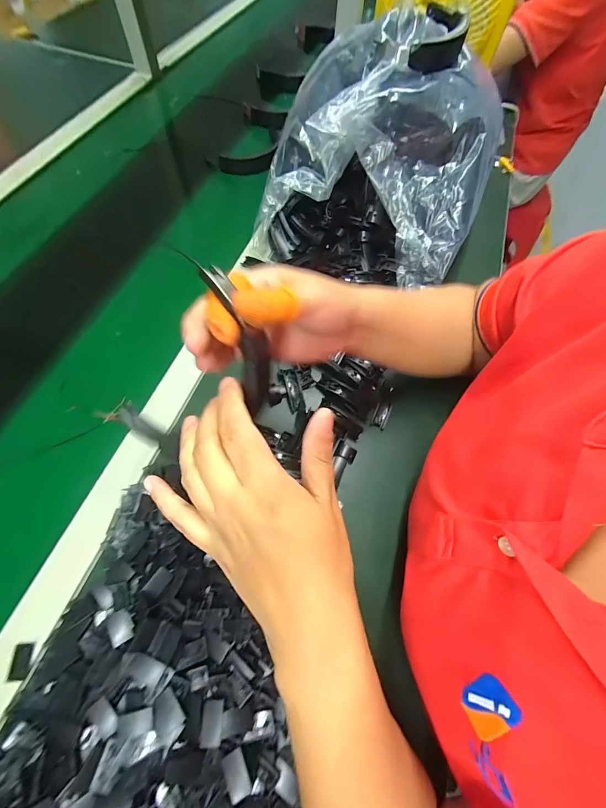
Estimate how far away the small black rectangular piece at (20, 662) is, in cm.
27.8
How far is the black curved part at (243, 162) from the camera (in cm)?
59.1
